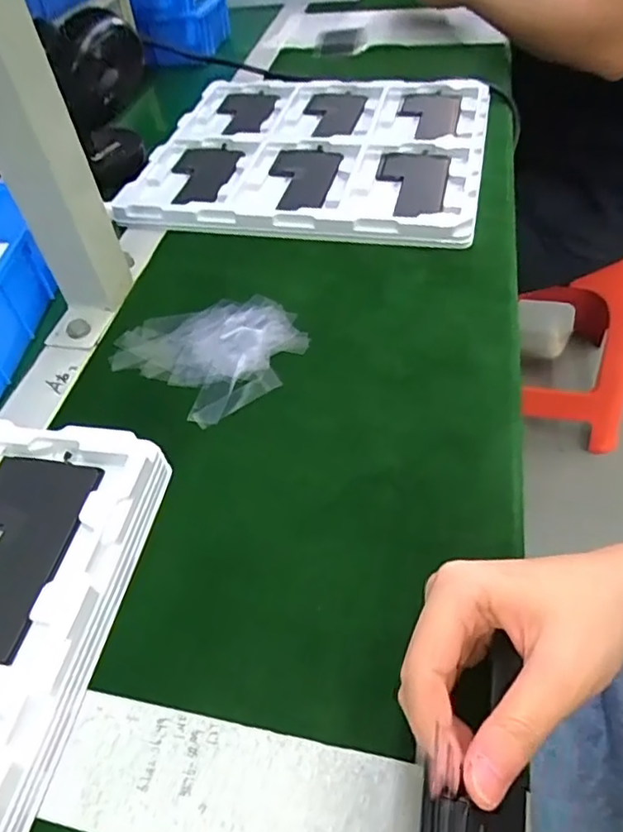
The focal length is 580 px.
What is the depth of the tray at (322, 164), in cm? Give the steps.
Edge pixels: (110, 204), (479, 204)
True span ≈ 36.0 cm
Apparent span = 479 − 110 = 369 px
Distance = focal length × true span / apparent span = 580 × 36.0 / 369 = 56.6 cm
